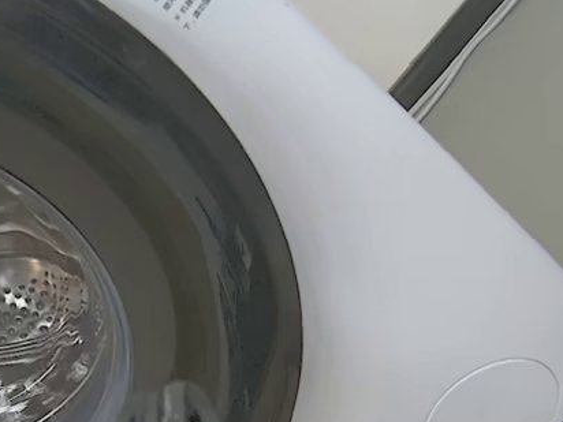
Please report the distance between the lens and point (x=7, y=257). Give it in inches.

Point (x=7, y=257) sits about 16 in away.

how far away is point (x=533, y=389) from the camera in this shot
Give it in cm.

Roughly 52 cm.

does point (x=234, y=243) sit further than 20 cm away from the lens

Yes.

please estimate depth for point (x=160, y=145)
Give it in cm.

I'd say 31 cm.

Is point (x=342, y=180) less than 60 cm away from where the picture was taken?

Yes.

